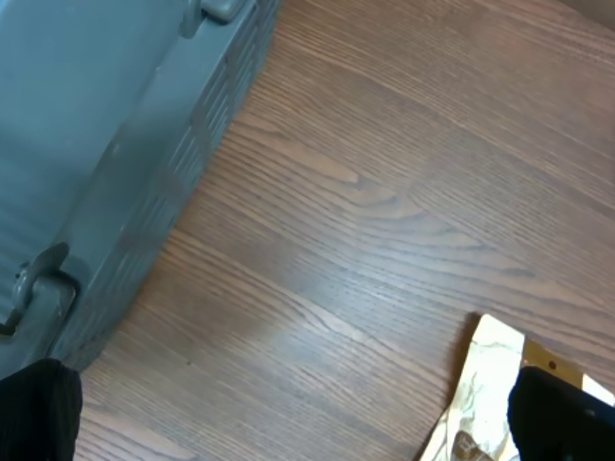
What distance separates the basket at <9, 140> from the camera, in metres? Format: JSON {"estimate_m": 0.384}
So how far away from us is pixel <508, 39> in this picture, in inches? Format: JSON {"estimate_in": 17.6}
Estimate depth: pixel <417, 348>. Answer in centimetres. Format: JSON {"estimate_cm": 41.3}
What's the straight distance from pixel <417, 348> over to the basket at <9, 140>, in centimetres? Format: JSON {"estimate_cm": 40.6}
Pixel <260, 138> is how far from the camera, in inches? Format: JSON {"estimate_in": 16.3}
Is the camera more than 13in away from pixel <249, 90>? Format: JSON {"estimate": true}
